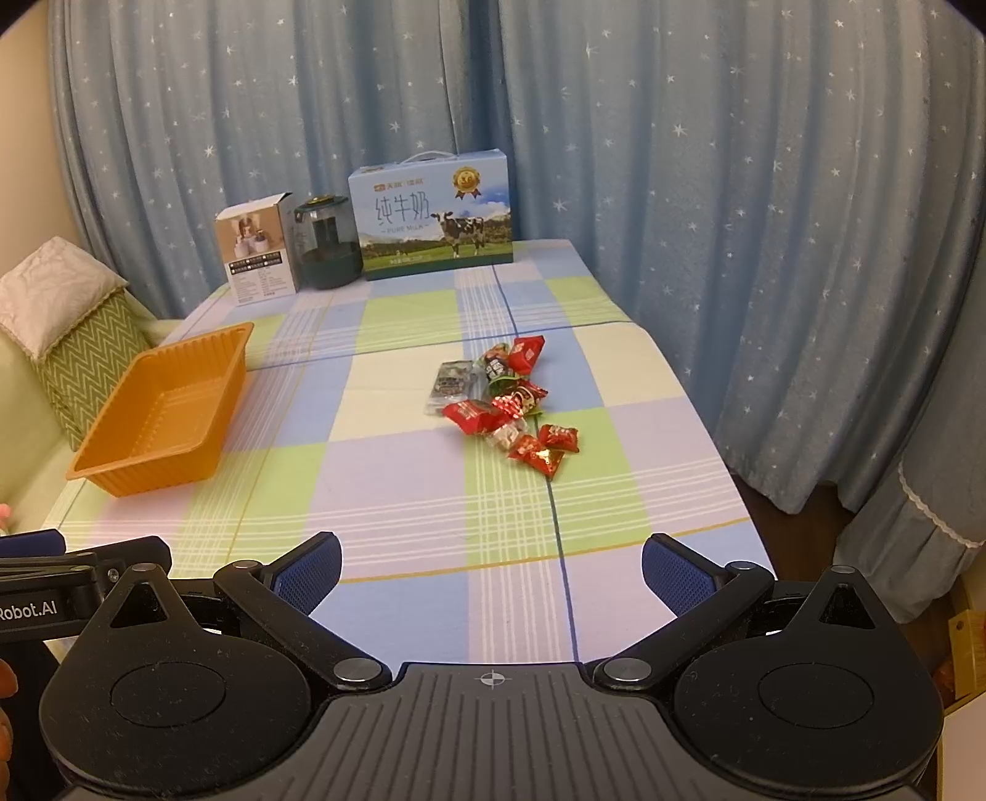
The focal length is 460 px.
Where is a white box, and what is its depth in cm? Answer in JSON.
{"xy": [251, 231], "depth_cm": 71.3}
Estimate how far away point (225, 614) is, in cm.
7.6
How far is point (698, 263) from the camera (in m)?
0.906
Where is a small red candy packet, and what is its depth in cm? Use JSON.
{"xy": [559, 437], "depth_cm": 42.9}
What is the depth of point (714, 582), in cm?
8.6
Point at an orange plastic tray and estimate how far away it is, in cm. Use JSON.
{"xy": [159, 432], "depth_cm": 50.6}
